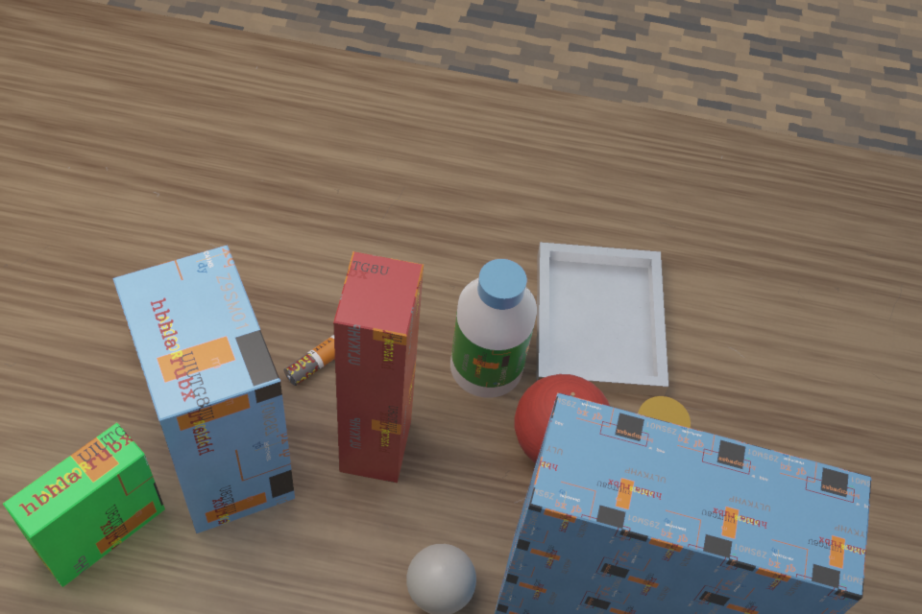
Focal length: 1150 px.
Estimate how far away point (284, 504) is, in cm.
74.5
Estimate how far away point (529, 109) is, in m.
0.94
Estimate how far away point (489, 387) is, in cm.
78.4
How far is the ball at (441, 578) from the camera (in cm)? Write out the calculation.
Real span ≈ 4.2 cm
Endpoints: (406, 578), (475, 578)
Apparent span = 475 − 406 = 69 px
Depth = focal length × real span / apparent span = 1150 × 4.2 / 69 = 70.0 cm
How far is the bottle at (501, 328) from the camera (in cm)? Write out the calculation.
Real span ≈ 5.0 cm
Endpoints: (455, 322), (531, 333)
Apparent span = √((531 − 455)² + (333 − 322)²) = 77 px
Depth = focal length × real span / apparent span = 1150 × 5.0 / 77 = 74.7 cm
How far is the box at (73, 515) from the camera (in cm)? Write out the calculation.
Real span ≈ 7.8 cm
Endpoints: (31, 546), (148, 463)
Apparent span = √((148 − 31)² + (546 − 463)²) = 143 px
Depth = focal length × real span / apparent span = 1150 × 7.8 / 143 = 62.7 cm
